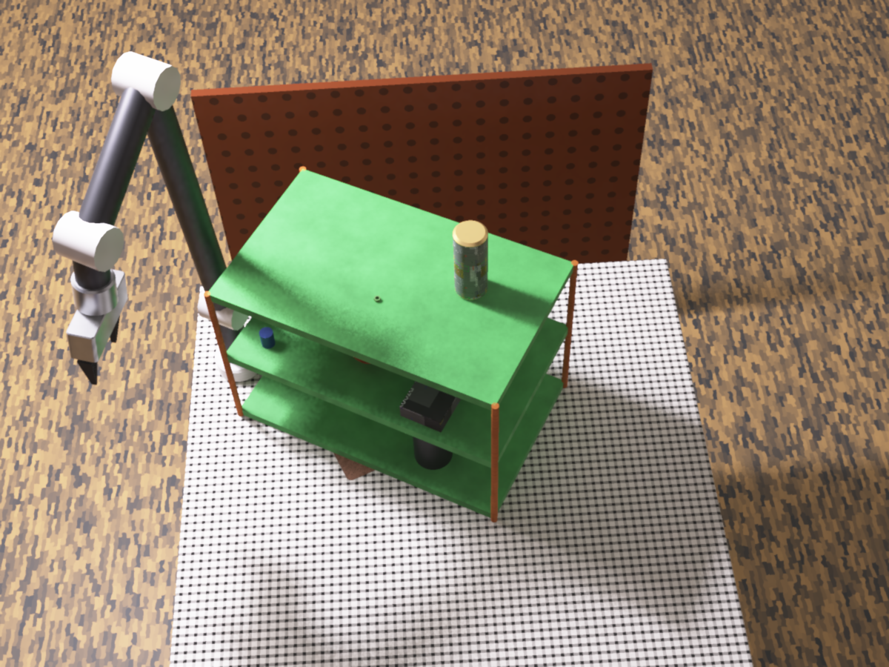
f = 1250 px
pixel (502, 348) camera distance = 1.92 meters
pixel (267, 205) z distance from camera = 2.80 meters
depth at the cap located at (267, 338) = 2.11 meters
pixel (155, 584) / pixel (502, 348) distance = 1.28 meters
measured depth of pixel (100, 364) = 3.19 meters
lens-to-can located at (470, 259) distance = 1.90 meters
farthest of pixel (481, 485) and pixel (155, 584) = Pixel (155, 584)
